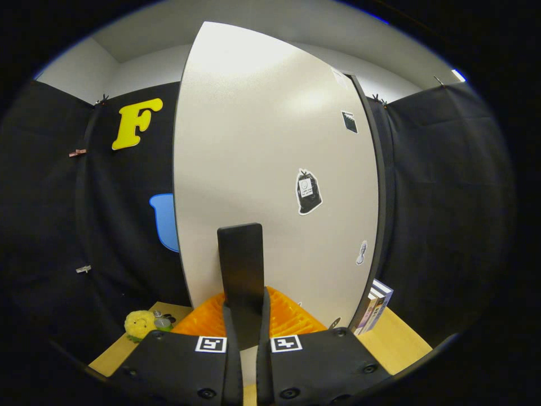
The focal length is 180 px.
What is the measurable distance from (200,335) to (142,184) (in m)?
0.766

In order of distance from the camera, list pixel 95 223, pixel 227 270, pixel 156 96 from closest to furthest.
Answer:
pixel 227 270, pixel 95 223, pixel 156 96

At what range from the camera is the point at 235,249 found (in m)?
0.112

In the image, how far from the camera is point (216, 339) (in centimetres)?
6.0

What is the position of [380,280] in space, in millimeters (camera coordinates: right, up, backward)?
(765, -585, -991)

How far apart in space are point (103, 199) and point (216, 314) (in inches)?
32.93

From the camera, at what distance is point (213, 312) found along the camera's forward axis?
0.096 meters

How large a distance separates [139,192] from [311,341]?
2.645 feet

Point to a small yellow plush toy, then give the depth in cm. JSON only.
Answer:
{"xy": [139, 324], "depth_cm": 36.3}

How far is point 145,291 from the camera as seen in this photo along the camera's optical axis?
611mm

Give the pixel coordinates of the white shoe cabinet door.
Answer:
(275,141)

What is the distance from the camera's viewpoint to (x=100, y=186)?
55.8 centimetres

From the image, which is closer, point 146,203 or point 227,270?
point 227,270

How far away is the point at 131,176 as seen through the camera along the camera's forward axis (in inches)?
24.28

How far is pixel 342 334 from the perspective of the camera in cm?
6.2

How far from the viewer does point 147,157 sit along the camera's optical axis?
2.085 ft

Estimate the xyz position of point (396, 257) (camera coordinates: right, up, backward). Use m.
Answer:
(0.802, -0.373, -0.914)

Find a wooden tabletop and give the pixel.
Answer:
(394, 344)

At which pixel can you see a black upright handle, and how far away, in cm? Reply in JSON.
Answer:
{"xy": [240, 254], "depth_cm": 11.3}

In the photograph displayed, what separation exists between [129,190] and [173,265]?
0.417 meters

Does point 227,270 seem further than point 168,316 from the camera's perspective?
No
